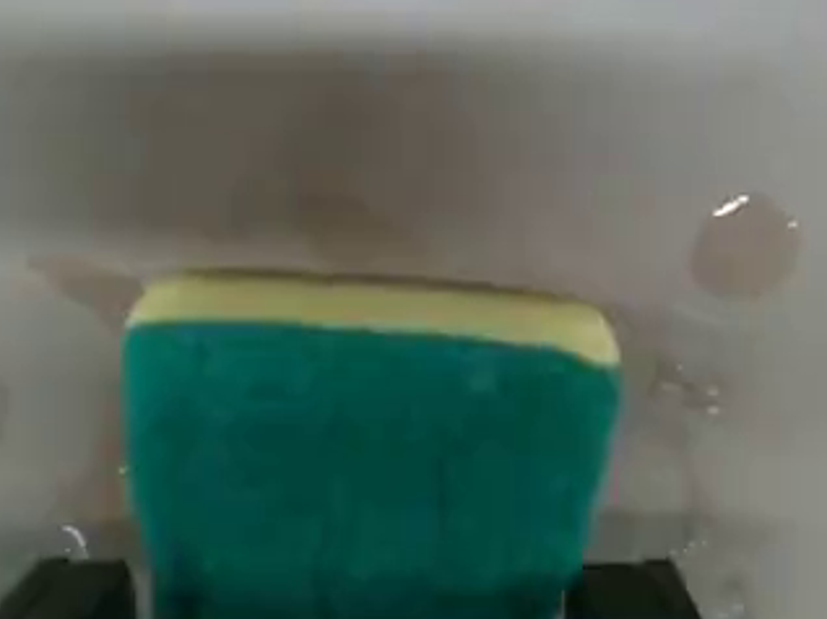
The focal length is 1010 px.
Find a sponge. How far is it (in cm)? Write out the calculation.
Location: (367, 464)
Edge pixels: (155, 577), (563, 585)
Size in the image = √((563 − 155)² + (585 − 577)²) = 408 px
Physical size ≈ 5.8 cm
Distance from the camera = focal length × physical size ÷ size in the image = 1010 × 5.8 ÷ 408 = 14.4 cm
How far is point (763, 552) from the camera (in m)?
0.178
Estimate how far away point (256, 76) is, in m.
0.151
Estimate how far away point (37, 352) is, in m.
0.161
